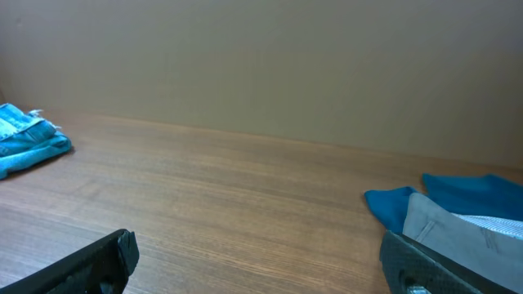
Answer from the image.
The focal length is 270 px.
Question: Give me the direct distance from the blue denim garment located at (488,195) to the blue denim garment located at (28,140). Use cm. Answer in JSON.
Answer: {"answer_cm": 82.5}

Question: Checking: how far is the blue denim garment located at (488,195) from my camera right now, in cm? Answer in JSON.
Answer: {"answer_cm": 43.5}

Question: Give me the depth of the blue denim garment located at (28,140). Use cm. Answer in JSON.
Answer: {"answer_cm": 49.7}

